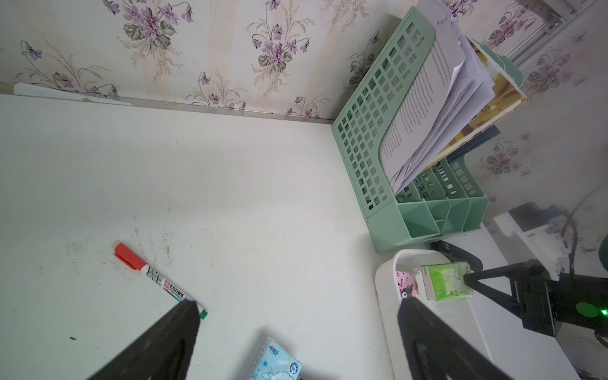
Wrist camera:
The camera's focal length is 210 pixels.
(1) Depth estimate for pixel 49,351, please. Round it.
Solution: Close to 22 cm.
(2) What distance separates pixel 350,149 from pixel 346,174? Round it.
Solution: roughly 6 cm
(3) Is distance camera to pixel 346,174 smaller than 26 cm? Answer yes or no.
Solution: no
